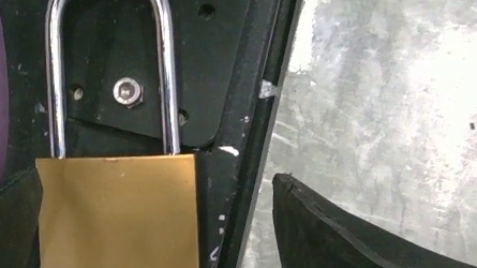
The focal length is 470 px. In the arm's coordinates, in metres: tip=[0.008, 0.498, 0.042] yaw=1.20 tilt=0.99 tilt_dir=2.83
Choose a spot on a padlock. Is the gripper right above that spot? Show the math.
Padlock: at (119, 231)
Going straight down, the gripper lands at: (156, 184)
Gap right in the image ≈ -0.013 m
Gap up in the image ≈ -0.016 m
Image right, in the arm's axes = (cos(yaw), sin(yaw)) = (cos(1.20), sin(1.20)) = (0.362, 0.932)
Image up, in the arm's axes = (-sin(yaw), cos(yaw)) = (-0.932, 0.362)
Move = gap right * image right + gap up * image up = -0.013 * (0.362, 0.932) + (-0.016) * (-0.932, 0.362) = (0.010, -0.018) m
Goal = tip + move = (0.008, 0.498) + (0.010, -0.018) = (0.018, 0.480) m
Length of the move = sqrt(0.010^2 + (-0.018)^2) = 0.021 m
Lined up (within 0.02 m)? 0.021 >= 0.02, so no
